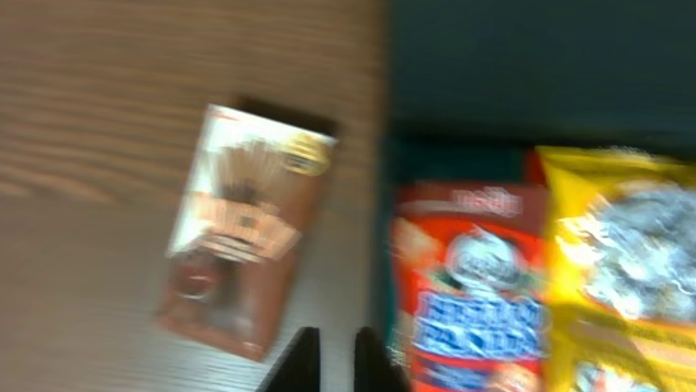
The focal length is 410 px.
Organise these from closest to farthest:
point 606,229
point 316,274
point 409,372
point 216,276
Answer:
point 409,372, point 606,229, point 216,276, point 316,274

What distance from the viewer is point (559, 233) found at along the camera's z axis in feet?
0.711

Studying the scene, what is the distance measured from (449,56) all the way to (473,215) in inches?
3.35

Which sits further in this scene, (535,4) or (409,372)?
(535,4)

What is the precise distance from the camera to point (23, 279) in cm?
28.0

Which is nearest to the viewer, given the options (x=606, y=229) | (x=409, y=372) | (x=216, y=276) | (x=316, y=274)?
(x=409, y=372)

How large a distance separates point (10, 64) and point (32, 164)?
74 millimetres

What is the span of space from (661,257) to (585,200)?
5.0cm

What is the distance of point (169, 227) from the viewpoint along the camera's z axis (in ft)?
0.920

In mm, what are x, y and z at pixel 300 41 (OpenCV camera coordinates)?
(-32, -106, 283)

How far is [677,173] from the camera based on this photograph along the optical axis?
22.4 centimetres

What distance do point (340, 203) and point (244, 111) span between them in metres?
0.091

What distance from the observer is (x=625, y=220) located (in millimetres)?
215

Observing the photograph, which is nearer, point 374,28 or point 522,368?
point 522,368

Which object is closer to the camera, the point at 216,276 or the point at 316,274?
the point at 216,276

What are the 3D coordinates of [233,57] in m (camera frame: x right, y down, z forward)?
(-0.079, -0.095, 0.283)

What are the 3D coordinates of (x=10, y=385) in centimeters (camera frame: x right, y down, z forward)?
(-23.8, 13.3, 27.8)

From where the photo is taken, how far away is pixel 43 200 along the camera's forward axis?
28.2 cm

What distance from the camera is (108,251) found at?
11.03 inches

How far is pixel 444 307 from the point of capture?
0.186m

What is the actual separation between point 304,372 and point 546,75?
198mm

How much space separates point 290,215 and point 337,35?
12.9 cm

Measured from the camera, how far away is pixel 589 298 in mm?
225
